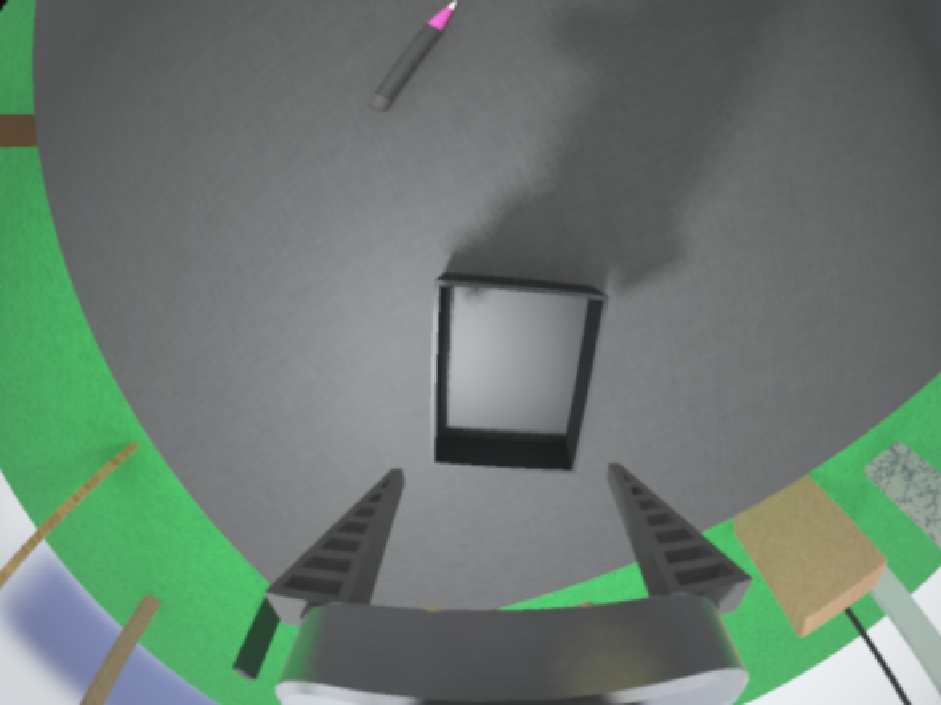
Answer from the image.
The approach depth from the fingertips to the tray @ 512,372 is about fifteen centimetres.
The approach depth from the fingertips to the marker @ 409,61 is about thirteen centimetres.
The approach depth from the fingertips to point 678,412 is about sixteen centimetres.
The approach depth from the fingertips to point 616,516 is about sixteen centimetres.
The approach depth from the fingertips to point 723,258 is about fifteen centimetres.
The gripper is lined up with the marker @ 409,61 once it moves six centimetres left and twenty-two centimetres up.
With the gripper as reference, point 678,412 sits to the right.
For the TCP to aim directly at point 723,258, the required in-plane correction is eighteen centimetres right and nine centimetres up.
